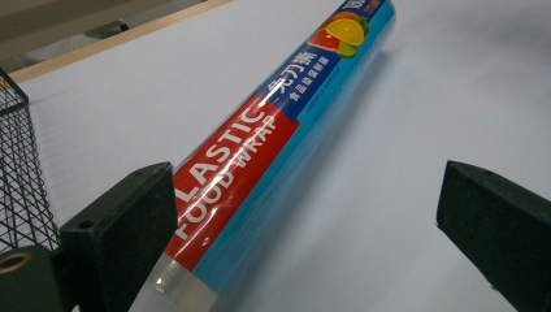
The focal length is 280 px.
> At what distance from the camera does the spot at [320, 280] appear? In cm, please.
About 15 cm from the camera.
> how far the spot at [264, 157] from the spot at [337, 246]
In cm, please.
Best guess: 7 cm.
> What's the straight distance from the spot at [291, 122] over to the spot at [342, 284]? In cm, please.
Best guess: 9 cm.
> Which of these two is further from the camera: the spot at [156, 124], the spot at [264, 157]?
The spot at [156, 124] is further away.
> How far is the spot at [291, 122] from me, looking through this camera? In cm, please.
Somewhere near 17 cm.
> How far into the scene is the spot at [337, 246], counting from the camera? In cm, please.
Its depth is about 16 cm.
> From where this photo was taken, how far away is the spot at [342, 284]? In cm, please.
Depth: 15 cm.
